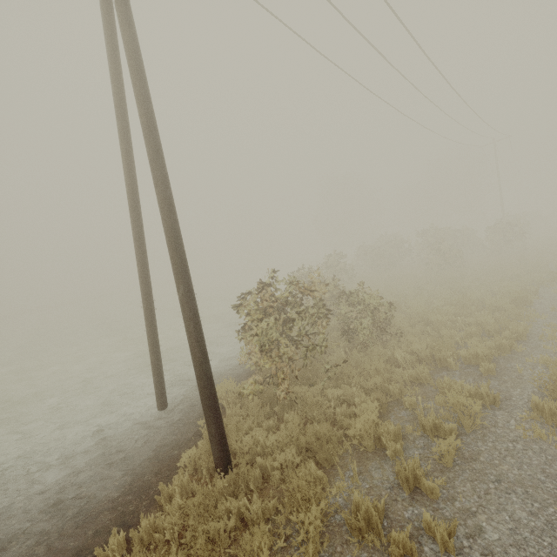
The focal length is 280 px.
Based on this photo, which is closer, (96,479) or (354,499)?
(354,499)

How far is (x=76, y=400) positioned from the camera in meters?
9.73

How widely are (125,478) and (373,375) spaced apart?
5.66 m

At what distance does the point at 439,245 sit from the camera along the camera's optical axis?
20.1m

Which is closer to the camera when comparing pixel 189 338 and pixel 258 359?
pixel 189 338

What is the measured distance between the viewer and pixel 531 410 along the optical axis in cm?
504

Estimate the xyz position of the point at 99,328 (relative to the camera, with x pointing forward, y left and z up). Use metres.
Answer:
(25.67, 16.49, -4.61)

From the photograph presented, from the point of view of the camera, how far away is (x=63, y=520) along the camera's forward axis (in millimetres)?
4629

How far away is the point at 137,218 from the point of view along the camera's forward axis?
614 cm

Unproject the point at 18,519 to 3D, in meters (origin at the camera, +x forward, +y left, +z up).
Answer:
(4.85, 4.52, -4.19)

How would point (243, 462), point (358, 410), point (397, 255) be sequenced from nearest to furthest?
1. point (243, 462)
2. point (358, 410)
3. point (397, 255)

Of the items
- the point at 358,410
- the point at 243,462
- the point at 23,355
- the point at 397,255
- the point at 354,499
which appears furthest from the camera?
the point at 397,255

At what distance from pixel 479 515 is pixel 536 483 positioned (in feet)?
3.32

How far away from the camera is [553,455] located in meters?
4.05

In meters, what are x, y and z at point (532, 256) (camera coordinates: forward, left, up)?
(18.83, -17.15, 1.50)

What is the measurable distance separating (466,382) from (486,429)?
165 centimetres

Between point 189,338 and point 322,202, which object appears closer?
point 189,338

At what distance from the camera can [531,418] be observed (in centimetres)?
482

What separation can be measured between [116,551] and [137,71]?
22.7 feet

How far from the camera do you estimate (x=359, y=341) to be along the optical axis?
8648 millimetres

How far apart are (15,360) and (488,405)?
24.6 meters
